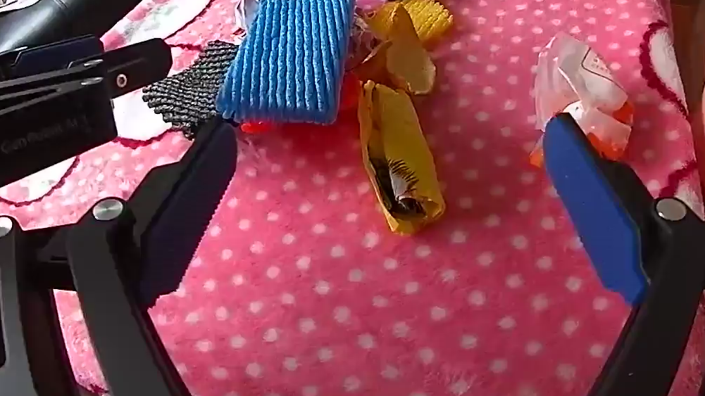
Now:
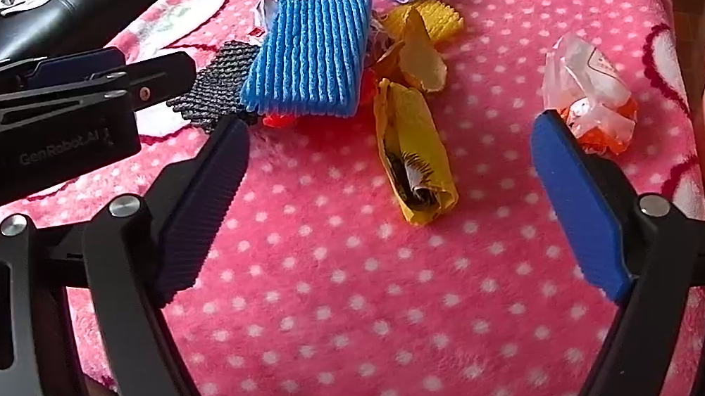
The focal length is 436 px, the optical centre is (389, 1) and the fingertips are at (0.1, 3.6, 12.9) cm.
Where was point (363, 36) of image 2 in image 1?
[344, 38]
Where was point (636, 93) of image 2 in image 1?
[632, 94]
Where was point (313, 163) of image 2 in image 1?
[297, 168]
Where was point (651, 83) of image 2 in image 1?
[648, 84]
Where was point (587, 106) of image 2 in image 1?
[580, 110]
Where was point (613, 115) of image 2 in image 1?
[608, 119]
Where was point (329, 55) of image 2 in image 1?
[308, 58]
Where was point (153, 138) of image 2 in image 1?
[137, 141]
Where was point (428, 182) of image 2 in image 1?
[413, 191]
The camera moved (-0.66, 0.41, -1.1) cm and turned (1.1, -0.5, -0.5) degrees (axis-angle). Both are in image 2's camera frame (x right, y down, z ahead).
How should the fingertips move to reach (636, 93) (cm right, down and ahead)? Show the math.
Same point in image 1: (632, 94)
Lens distortion: large, but it has little effect on this depth
Without the rotation = (632, 94) rotated by (-1.1, 0.5, 0.5) degrees = (637, 105)
Disparity in y = 105 - 93 = 12 px
Pixels from centre = 105 - 1 = 104 px
Depth = (focal length * move down - pixels from centre * move ahead) / disparity = (436 * 0.41 - 104 * (-1.1)) / 12 = (178.76 - (-114.4)) / 12 = 293.16 / 12 = 24.4 cm
Right of the camera ≈ 15.9 cm
Down from the camera ≈ 5.9 cm
From the fingertips = (right, down, depth) - fingertips = (15.9, 5.9, 24.4) - (0.1, 3.6, 12.9) = (15.8, 2.3, 11.5) cm
Between the fingers? no
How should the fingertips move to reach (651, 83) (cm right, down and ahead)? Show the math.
Same point in image 1: (648, 84)
Lens distortion: large, but it has little effect on this depth
Without the rotation = (648, 84) rotated by (-1.1, 0.5, 0.5) degrees = (653, 95)
Disparity in y = 95 - 83 = 12 px
Pixels from centre = 95 - 1 = 94 px
Depth = (focal length * move down - pixels from centre * move ahead) / disparity = (436 * 0.41 - 94 * (-1.1)) / 12 = (178.76 - (-103.4)) / 12 = 282.16 / 12 = 23.5 cm
Right of the camera ≈ 16.5 cm
Down from the camera ≈ 5.1 cm
From the fingertips = (right, down, depth) - fingertips = (16.5, 5.1, 23.5) - (0.1, 3.6, 12.9) = (16.4, 1.5, 10.6) cm
Between the fingers? no
